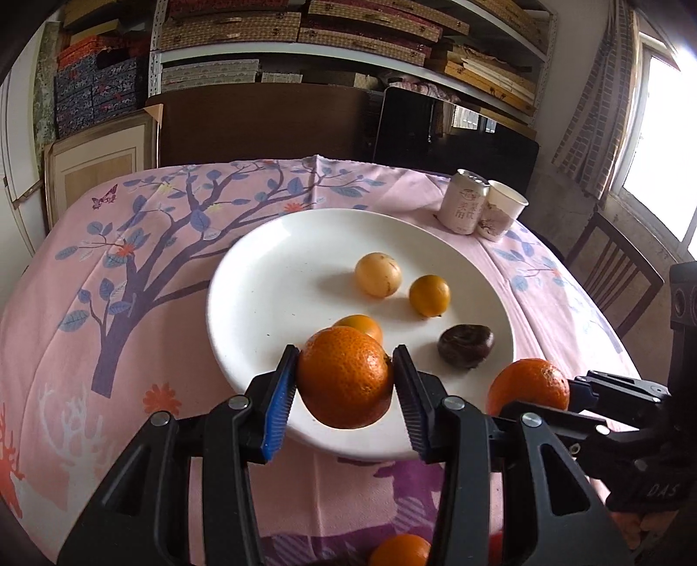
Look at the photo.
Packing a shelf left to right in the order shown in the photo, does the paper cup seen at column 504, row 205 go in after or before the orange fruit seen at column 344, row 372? after
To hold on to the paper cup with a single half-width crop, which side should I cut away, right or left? left
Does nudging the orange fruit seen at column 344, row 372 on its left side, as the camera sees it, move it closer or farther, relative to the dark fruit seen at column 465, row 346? closer
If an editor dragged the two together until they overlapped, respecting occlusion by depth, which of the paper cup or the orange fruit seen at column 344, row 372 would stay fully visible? the orange fruit
